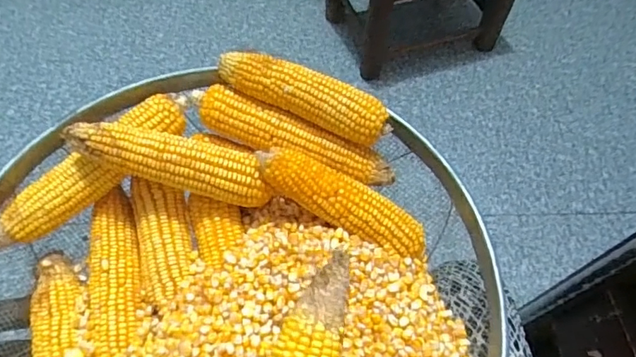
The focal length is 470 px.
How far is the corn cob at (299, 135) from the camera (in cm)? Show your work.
Opposite edges: (197, 99), (390, 184)
Actual size ~ 23.8 cm
Size in pixels = sqrt((390 - 197)**2 + (184 - 99)**2) = 211 px
Distance from the camera = focal length * actual size / size in pixels = 470 * 23.8 / 211 = 53.0 cm
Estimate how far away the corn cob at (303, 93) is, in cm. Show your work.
Opposite edges: (220, 55), (386, 129)
Actual size ~ 20.0 cm
Size in pixels = sqrt((386 - 220)**2 + (129 - 55)**2) = 182 px
Distance from the camera = focal length * actual size / size in pixels = 470 * 20.0 / 182 = 51.6 cm
